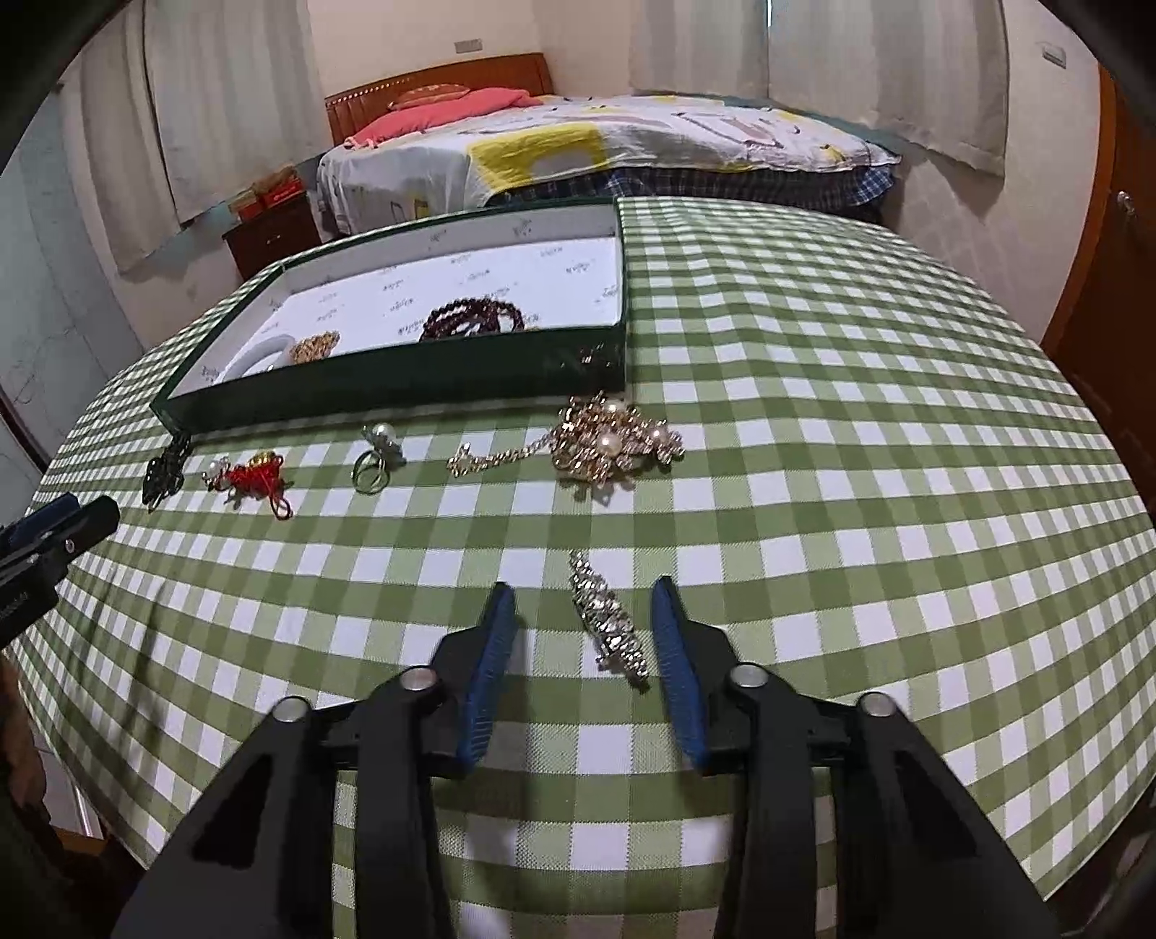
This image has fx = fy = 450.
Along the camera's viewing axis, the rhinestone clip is 125 millimetres out.
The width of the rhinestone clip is 13 millimetres.
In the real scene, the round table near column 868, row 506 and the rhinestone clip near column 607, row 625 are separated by 107 millimetres, point to point.
